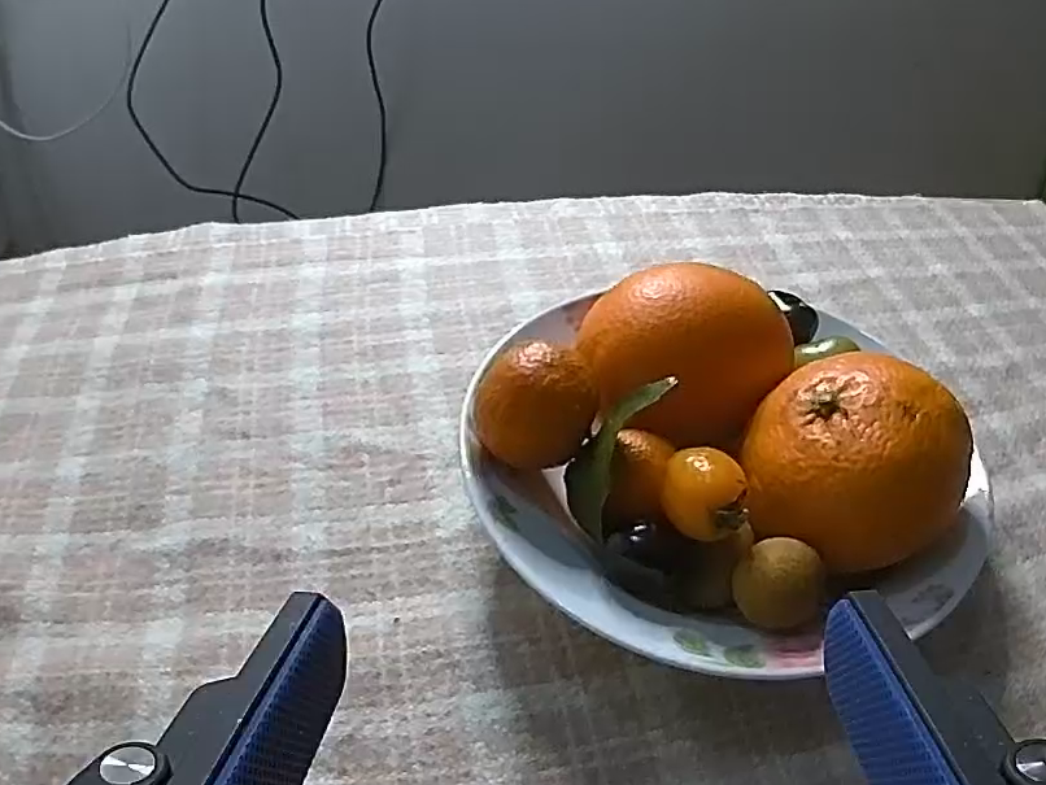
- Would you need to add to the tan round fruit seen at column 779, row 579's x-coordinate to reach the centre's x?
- No.
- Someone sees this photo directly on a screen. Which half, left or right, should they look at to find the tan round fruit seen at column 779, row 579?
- Right.
